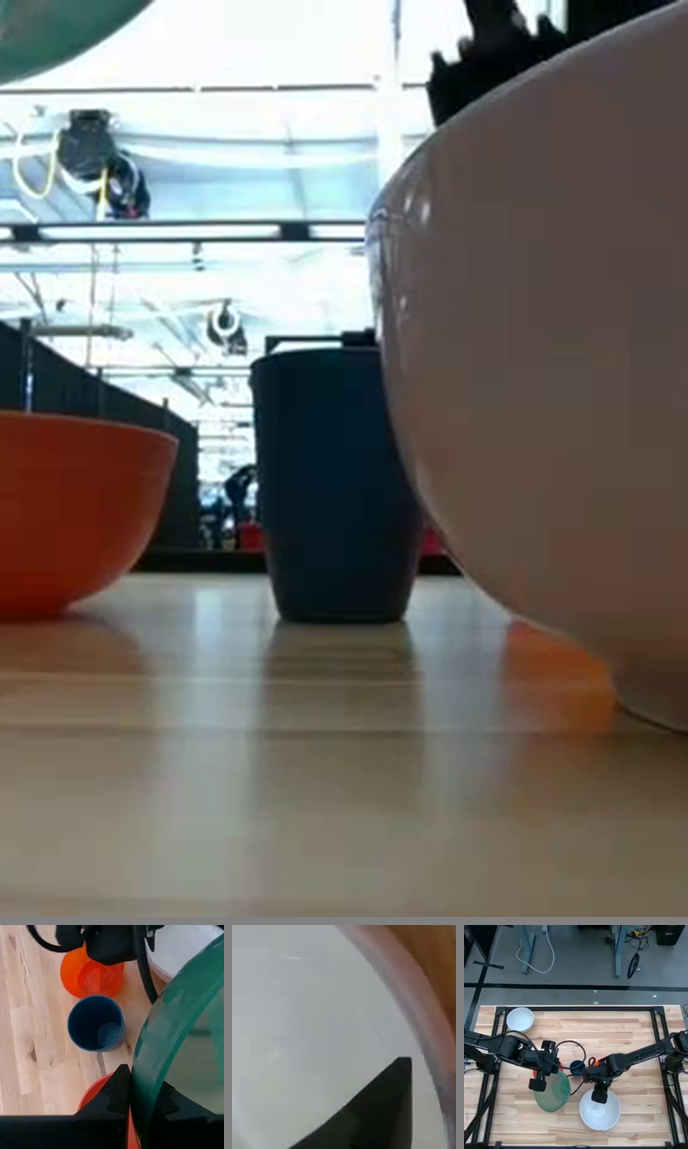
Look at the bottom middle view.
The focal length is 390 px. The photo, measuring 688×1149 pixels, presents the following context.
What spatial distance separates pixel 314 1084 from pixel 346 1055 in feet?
0.08

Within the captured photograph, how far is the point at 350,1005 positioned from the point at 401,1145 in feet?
0.38

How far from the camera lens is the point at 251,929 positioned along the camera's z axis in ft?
0.57

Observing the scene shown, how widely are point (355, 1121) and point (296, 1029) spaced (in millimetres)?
136

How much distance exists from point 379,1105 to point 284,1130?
0.15 metres

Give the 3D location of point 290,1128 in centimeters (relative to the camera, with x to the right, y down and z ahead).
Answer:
(-2.7, 4.8, 21.8)

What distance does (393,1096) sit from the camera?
7.9cm

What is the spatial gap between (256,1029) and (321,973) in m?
0.05

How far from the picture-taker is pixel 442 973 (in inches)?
6.74

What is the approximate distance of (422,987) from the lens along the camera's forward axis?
163 mm

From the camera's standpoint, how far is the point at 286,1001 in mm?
196

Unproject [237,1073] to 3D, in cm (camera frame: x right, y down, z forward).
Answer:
(-5.4, 1.9, 21.7)

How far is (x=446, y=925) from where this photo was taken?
16.4 cm

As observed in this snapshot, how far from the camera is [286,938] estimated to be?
0.17 metres

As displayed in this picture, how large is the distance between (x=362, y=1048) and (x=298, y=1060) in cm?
3.6

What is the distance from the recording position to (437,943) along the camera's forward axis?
168 mm

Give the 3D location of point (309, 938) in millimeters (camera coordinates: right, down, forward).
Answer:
(-15, -43, 172)

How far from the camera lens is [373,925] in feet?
0.54
